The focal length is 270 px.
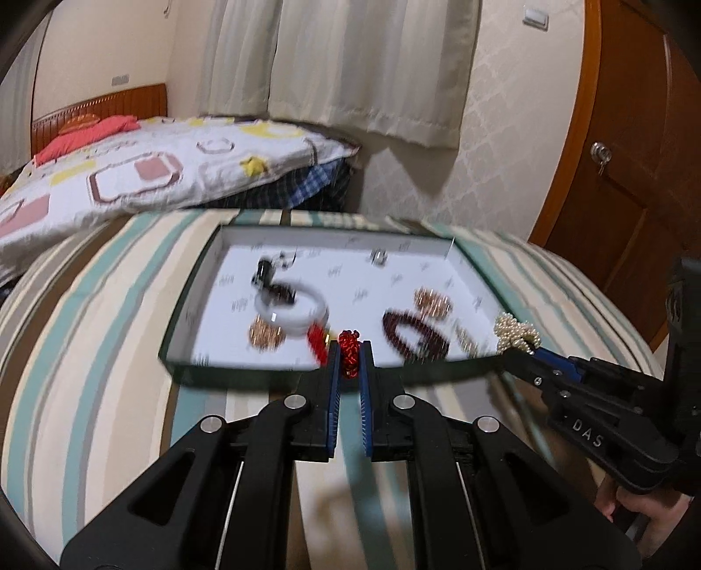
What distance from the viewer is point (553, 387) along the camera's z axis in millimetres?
109

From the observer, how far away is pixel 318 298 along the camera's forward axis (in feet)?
0.900

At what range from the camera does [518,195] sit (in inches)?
28.83

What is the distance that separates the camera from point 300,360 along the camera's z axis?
0.706ft

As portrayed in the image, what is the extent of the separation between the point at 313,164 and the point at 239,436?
887 millimetres

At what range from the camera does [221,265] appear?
11.65 inches

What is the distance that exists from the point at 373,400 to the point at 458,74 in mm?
925

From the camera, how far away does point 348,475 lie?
14.6cm

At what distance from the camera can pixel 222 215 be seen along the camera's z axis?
0.416 metres

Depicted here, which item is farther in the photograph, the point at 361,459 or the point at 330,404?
the point at 361,459

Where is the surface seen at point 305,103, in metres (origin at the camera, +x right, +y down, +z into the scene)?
(-0.182, -0.719, 0.899)

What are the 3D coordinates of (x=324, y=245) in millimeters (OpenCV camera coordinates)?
(-34, -50, 351)

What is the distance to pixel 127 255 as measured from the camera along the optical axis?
0.279 m

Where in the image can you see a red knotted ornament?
(349, 351)

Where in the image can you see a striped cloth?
[110, 307]

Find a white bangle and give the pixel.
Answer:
(292,314)

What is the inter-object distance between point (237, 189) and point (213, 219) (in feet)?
0.976

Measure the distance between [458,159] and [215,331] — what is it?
0.882 meters

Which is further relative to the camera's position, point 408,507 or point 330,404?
point 408,507

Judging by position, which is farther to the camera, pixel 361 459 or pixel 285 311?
pixel 285 311

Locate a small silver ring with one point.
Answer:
(378, 257)

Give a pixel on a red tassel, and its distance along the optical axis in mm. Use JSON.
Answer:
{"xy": [316, 342], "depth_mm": 220}
